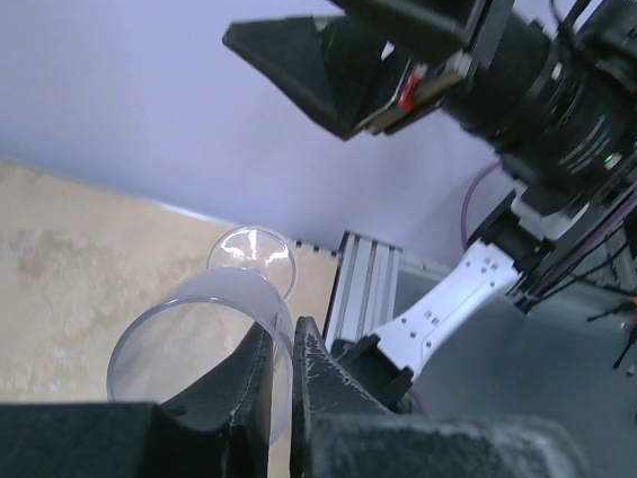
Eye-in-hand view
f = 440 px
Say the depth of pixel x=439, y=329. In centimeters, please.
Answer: Close to 44.5 cm.
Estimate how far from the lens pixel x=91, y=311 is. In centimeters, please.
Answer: It's 55.5 cm away.
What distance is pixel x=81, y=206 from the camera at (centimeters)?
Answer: Approximately 66.4 cm.
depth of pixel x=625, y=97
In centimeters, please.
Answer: Approximately 22.9 cm.
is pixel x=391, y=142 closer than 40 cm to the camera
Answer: no
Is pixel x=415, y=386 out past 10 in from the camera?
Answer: yes
